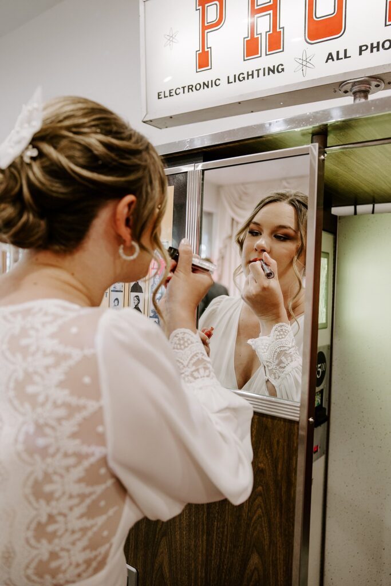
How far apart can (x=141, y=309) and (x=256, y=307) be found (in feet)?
1.49

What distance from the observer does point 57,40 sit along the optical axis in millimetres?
3180

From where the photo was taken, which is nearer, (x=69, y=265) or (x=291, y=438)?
(x=69, y=265)

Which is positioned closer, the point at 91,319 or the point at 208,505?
the point at 91,319

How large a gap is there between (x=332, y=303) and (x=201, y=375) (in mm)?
1107

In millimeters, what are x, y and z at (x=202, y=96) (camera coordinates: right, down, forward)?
(24, -686, 1584)

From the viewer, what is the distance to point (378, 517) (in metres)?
1.79

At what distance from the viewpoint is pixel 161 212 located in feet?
2.80

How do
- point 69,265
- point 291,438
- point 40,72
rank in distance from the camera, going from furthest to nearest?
1. point 40,72
2. point 291,438
3. point 69,265

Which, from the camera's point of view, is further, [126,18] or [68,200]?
[126,18]

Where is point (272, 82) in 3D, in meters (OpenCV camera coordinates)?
(0.24, -0.66, 1.42)

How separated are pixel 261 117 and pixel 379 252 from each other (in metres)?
0.94

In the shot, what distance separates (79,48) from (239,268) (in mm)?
2447

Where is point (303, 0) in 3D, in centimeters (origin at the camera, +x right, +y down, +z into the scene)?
(32, -86, 133)

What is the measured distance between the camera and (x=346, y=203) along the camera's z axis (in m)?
1.82

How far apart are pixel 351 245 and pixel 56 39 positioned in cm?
264

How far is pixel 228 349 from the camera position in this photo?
144 centimetres

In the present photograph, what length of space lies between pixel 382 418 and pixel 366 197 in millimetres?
866

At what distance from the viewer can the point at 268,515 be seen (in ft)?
4.23

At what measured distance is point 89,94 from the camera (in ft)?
9.85

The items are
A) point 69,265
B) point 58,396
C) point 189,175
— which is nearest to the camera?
point 58,396

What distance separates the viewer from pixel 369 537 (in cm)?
180

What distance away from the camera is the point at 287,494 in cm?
126
